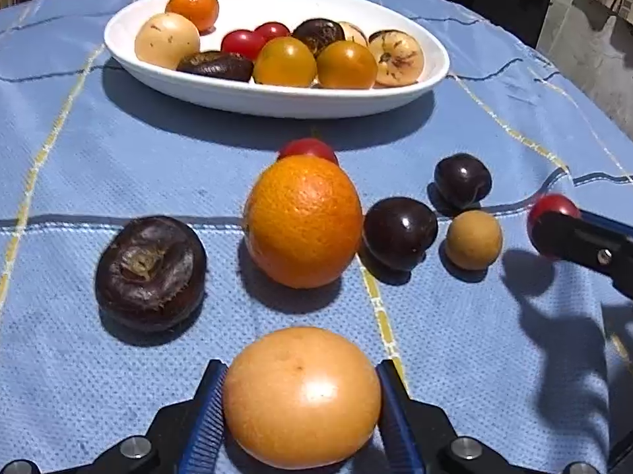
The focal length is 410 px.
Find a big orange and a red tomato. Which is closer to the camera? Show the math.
Big orange: pixel (303, 219), depth ≈ 12.8 cm
Red tomato: pixel (307, 145), depth ≈ 17.2 cm
Depths: 12.8 < 17.2
Closer to the camera: big orange
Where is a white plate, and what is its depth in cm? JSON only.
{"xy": [248, 5], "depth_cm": 32.3}
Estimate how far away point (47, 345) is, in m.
0.129
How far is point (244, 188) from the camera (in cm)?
19.0
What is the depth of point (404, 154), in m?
0.227
